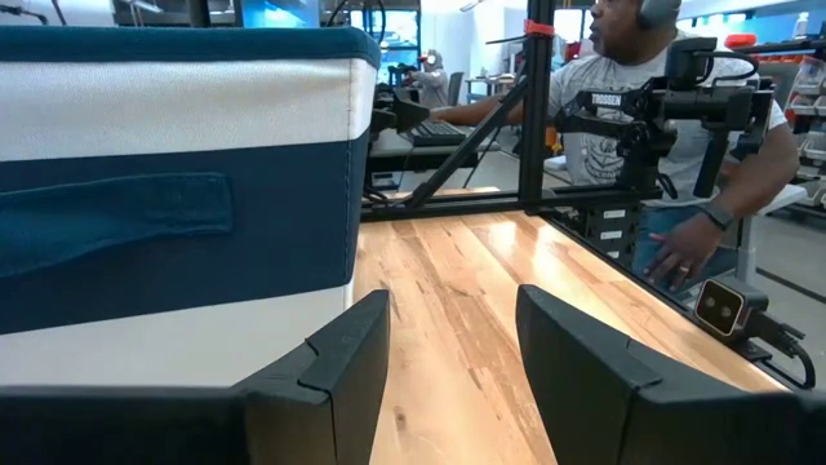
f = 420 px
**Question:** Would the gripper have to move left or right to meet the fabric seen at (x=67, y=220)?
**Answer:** Left

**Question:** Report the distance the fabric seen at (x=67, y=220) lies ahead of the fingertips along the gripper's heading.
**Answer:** About 3.8 centimetres

